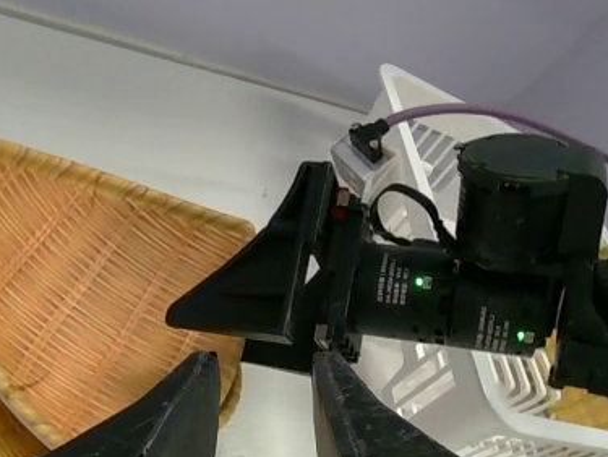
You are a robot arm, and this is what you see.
**how about the spot at pixel (336, 5), is it farther than 40 cm from the camera
Answer yes or no.**
yes

**Work out which of the spot at pixel (256, 263) and the spot at pixel (201, 368) is closer to the camera. Reply in plain English.**
The nearer one is the spot at pixel (201, 368).

**Depth difference? the spot at pixel (573, 334) vs. the spot at pixel (367, 456). Round it. Reply in plain English.**
Something like 23 cm.

**How much distance lies between the spot at pixel (569, 277) and the spot at pixel (201, 368), point to point? Round it. Reply in plain English.**
approx 24 cm

**How far from the camera would you say the spot at pixel (271, 248) is? Round it. Reply in plain English.**
34 cm.

